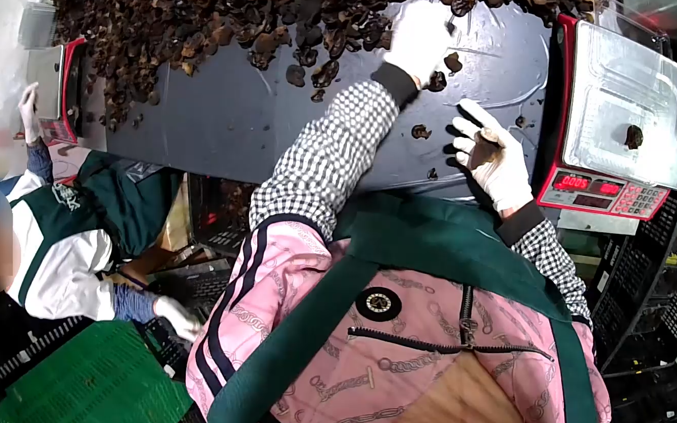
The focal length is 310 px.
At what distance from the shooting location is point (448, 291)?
0.237 m

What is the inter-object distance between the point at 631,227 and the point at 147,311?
1168 millimetres

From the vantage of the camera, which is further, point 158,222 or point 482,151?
point 158,222

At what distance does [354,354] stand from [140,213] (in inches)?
33.59

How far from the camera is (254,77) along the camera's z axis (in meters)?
0.528

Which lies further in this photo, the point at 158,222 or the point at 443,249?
the point at 158,222

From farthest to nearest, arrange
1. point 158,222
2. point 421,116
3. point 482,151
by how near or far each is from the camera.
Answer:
point 158,222
point 421,116
point 482,151

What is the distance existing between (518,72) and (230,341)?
0.537 m

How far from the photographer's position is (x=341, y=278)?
24.5cm

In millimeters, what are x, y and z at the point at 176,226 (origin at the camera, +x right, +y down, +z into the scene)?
(-562, 66, 984)

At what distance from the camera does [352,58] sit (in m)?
0.486

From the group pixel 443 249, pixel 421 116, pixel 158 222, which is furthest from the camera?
pixel 158 222

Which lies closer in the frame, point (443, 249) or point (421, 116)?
point (443, 249)

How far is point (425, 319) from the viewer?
21.1 cm

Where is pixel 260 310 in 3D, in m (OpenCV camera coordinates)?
(-0.054, 0.069, 0.203)

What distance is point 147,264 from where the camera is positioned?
121.2 cm

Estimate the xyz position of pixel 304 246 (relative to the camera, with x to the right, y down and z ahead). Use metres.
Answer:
(-0.033, 0.034, 0.302)

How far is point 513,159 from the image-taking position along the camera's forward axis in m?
0.379

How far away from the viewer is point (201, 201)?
996 mm

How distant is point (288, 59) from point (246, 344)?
1.561 feet

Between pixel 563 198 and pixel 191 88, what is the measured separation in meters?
0.739

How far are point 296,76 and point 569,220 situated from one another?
56.7 centimetres

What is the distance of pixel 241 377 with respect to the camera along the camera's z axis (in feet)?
0.570
